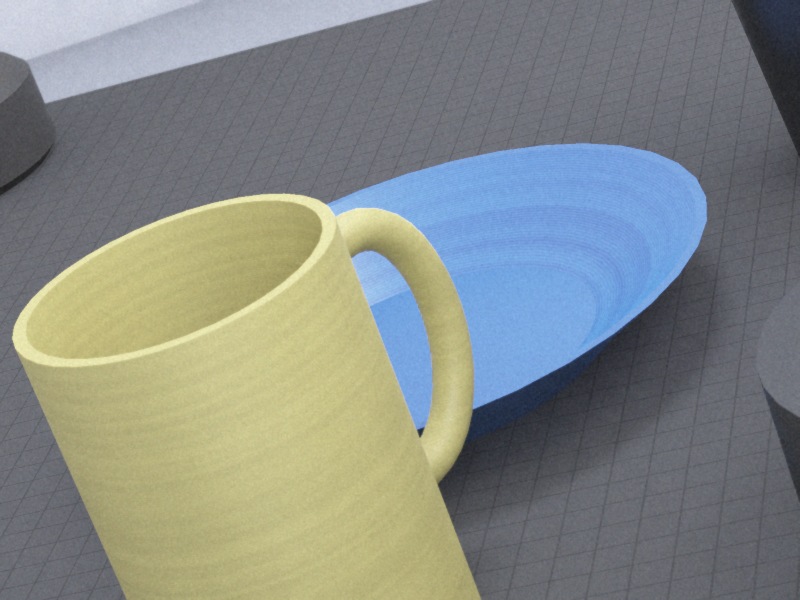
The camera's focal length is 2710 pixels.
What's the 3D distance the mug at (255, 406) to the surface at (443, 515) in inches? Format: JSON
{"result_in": 2.6}
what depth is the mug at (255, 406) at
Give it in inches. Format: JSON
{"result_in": 21.7}
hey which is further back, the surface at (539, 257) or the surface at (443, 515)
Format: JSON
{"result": "surface at (539, 257)"}
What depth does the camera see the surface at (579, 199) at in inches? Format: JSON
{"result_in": 30.2}
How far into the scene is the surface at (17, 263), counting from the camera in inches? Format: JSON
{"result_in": 36.3}
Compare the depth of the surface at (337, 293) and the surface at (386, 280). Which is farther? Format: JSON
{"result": "surface at (386, 280)"}
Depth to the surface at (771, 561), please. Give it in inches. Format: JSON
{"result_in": 23.3}
